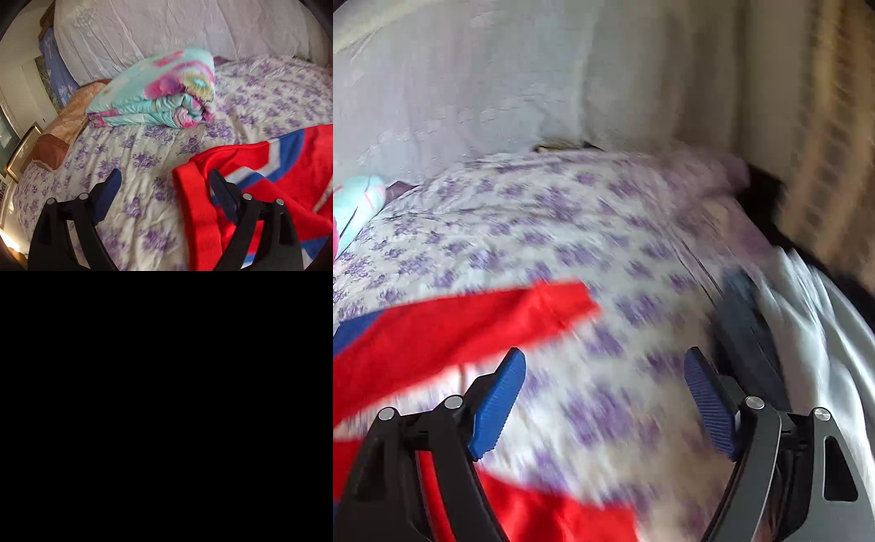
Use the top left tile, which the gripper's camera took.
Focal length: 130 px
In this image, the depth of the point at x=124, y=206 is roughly 20 cm.
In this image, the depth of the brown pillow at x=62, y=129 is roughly 38 cm.
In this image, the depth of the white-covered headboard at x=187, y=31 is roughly 44 cm.
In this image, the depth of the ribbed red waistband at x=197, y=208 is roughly 15 cm.
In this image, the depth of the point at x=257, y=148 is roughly 21 cm.
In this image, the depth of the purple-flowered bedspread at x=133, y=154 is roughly 29 cm.
